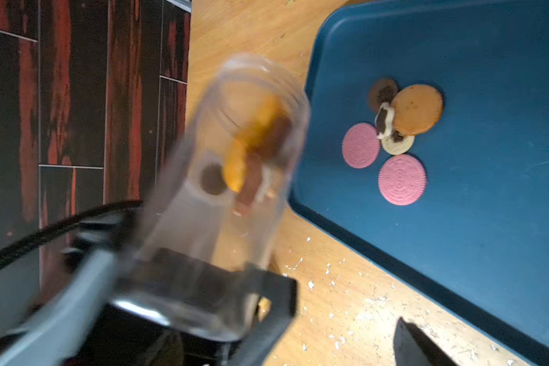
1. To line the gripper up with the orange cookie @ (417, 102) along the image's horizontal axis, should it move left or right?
right
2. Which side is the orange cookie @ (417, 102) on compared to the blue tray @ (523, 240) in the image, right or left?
left
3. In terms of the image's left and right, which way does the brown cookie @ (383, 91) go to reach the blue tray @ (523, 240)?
right
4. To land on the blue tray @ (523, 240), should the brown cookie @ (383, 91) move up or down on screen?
down
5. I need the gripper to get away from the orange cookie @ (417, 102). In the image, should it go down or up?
down
